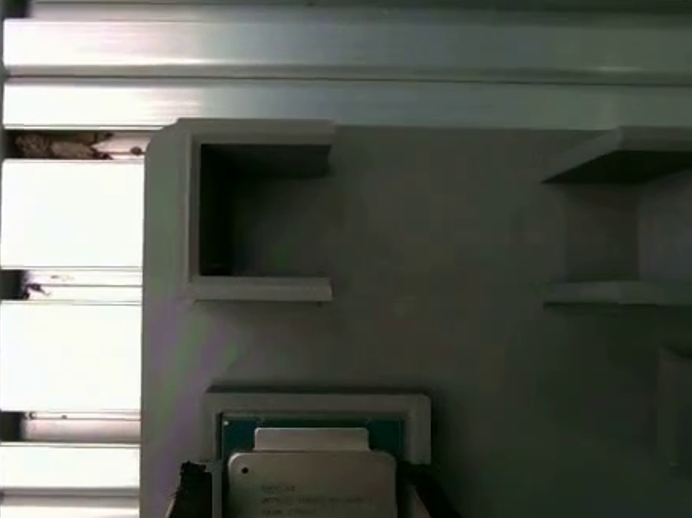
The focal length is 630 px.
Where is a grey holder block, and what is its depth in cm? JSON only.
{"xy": [665, 206], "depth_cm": 15.8}
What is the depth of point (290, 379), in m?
0.169
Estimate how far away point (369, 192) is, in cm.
17.1
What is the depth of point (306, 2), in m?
0.178
